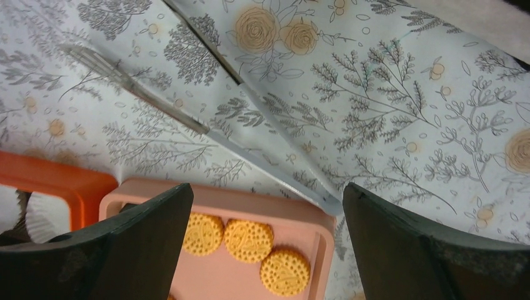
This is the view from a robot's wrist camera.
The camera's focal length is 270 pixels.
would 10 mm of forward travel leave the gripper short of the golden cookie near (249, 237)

yes

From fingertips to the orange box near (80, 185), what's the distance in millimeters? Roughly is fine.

The separation between the fingertips and the orange box near (80, 185) measures 211 mm.

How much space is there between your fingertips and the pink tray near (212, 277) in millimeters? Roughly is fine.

The distance separating the pink tray from the fingertips is 184 mm.

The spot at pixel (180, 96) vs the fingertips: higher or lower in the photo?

In the photo, the spot at pixel (180, 96) appears higher than the fingertips.

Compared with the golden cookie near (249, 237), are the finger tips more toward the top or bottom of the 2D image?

The finger tips are nearer the top of the 2D image than the golden cookie near (249, 237).

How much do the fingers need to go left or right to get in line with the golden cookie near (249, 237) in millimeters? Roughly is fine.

The left/right displacement of the golden cookie near (249, 237) relative to the tool tip is 17 mm left.

